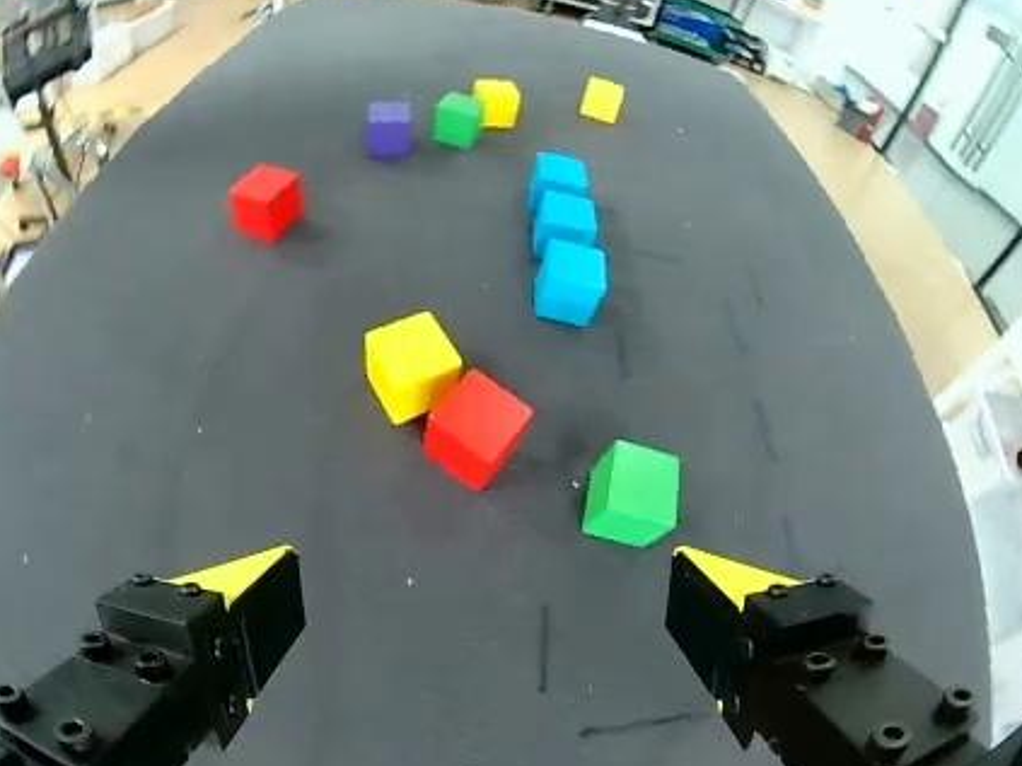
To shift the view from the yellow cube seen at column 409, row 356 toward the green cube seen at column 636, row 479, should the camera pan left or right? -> right
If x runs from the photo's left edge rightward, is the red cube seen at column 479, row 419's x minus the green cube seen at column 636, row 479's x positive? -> no
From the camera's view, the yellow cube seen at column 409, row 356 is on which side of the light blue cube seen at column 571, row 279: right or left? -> left
